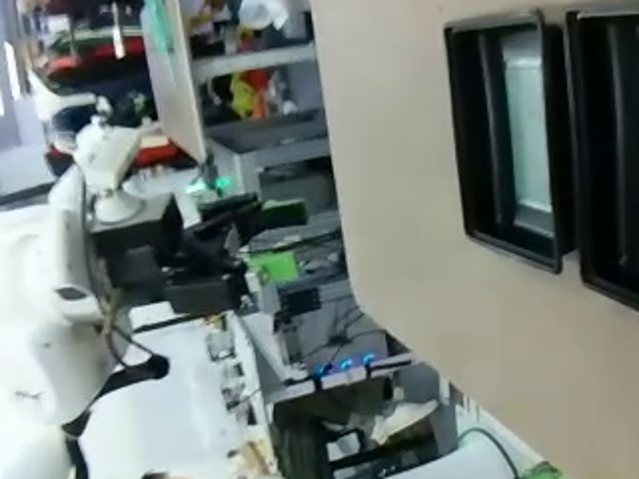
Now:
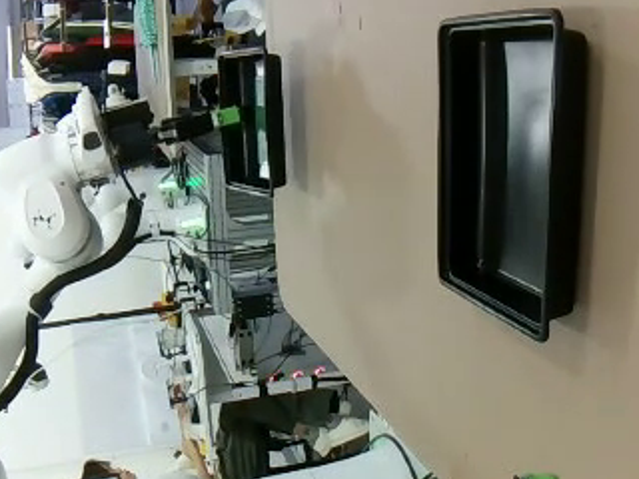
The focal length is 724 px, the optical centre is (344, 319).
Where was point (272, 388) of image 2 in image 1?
[326, 382]
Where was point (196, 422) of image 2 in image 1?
[253, 424]
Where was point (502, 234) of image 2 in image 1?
out of view
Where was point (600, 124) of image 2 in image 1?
out of view
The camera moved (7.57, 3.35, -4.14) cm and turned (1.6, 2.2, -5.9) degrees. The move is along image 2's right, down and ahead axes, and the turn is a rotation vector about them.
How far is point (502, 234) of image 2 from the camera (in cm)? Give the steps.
Match in image 1: out of view, so can't triangulate
Depth: about 48.7 cm
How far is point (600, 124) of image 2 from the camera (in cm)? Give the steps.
Match in image 1: out of view, so can't triangulate
Depth: about 37.5 cm
